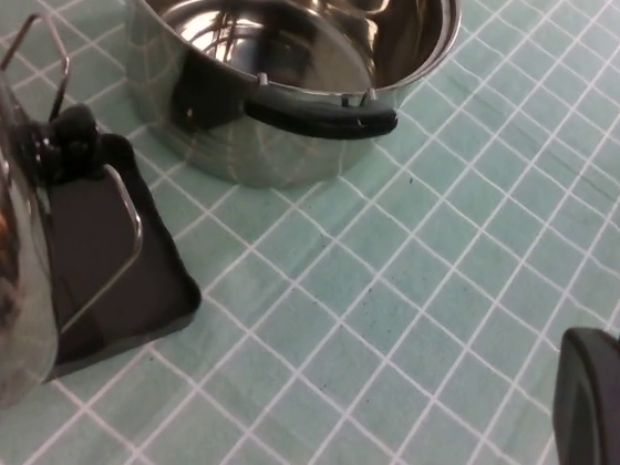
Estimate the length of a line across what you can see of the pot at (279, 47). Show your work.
Real size: about 21.5 cm
Edge pixels: (126, 60), (441, 60)
Size in the image = 441 - 126 = 315 px
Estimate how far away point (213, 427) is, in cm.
40.7
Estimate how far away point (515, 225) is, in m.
0.557
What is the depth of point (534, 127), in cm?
62.7
